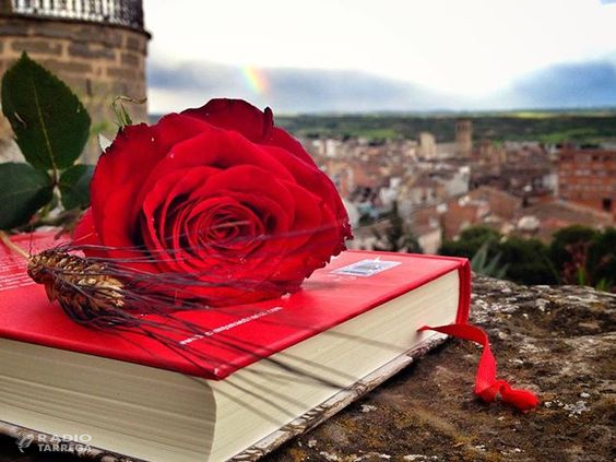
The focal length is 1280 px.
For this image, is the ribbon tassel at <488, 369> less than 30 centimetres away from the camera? no
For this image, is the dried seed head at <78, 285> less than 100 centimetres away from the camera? yes
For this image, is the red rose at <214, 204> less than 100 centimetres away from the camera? yes
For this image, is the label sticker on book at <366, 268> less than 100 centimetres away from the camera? yes
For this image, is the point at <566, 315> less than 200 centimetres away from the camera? yes
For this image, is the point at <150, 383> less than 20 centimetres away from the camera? no
